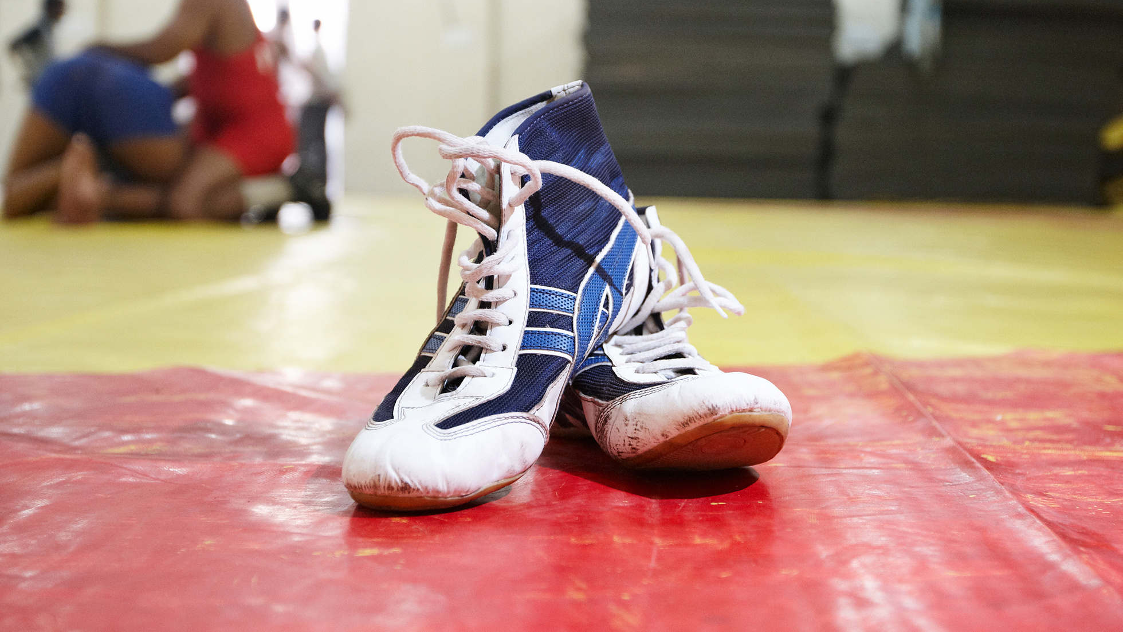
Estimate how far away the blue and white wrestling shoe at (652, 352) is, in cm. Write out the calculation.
Edge pixels: (654, 206), (563, 425)
True size across the line of sight: about 17.6 cm
Size in pixels = sqrt((654 - 563)^2 + (425 - 206)^2) = 237 px
Focal length: about 910 px
Distance = focal length * true size / size in pixels = 910 * 17.6 / 237 = 67.6 cm
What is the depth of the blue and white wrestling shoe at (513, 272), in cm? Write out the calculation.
Edge pixels: (572, 83), (448, 507)
True size across the line of sight: about 33.7 cm
Size in pixels = sqrt((572 - 448)^2 + (507 - 83)^2) = 442 px
Distance = focal length * true size / size in pixels = 910 * 33.7 / 442 = 69.4 cm
